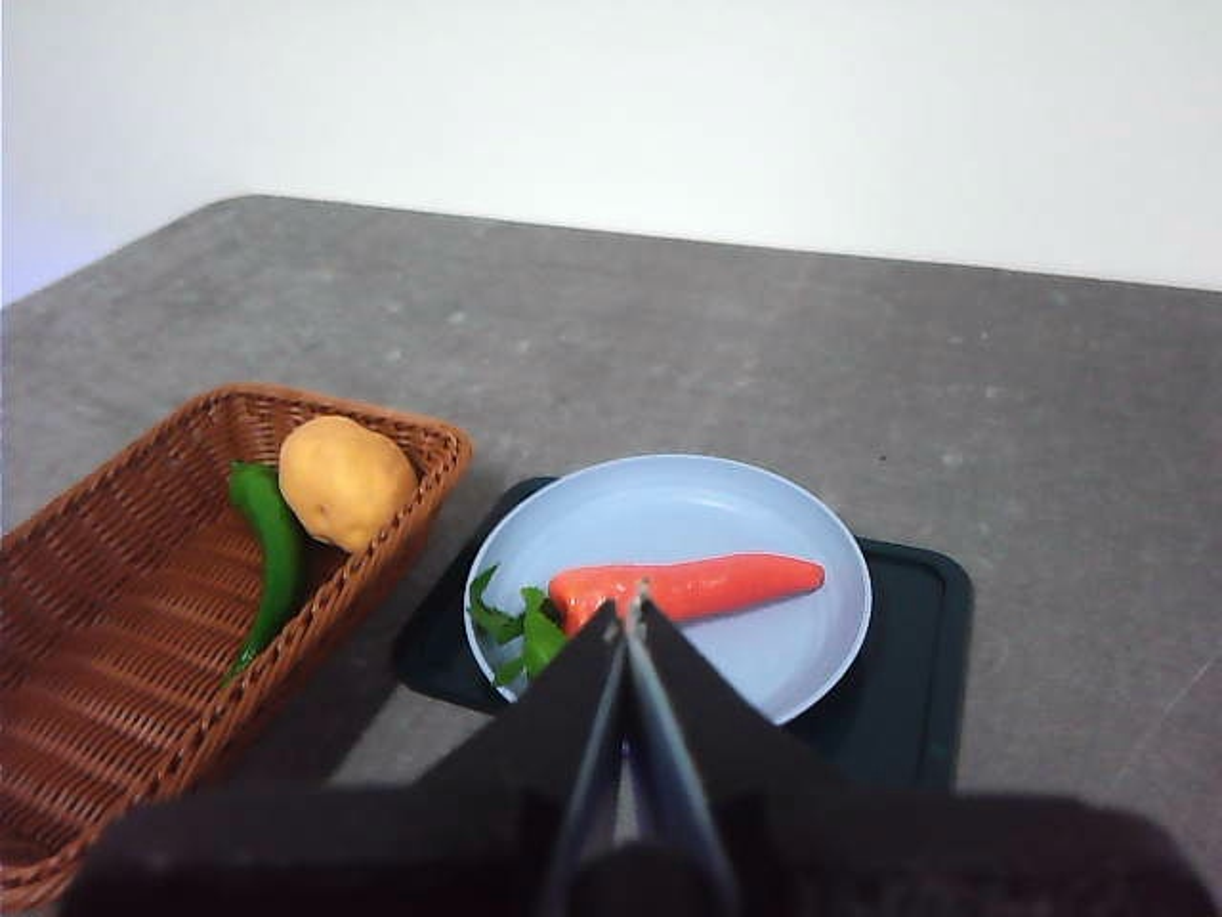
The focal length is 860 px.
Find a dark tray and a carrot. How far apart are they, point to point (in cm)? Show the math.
Dark tray: at (884, 725), depth ≈ 38.0 cm
Carrot: at (707, 587), depth ≈ 41.1 cm
Offset across the image ≈ 9.3 cm
Depth offset = 41.1 − 38.0 = 3.1 cm
Distance = √(offset across the image² + depth offset²) = √(9.3² + 3.1²) = 9.8 cm
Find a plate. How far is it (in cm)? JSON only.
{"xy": [642, 507], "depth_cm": 48.4}
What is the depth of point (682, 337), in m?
0.67
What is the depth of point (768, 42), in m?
0.68
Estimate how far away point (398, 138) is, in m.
0.86
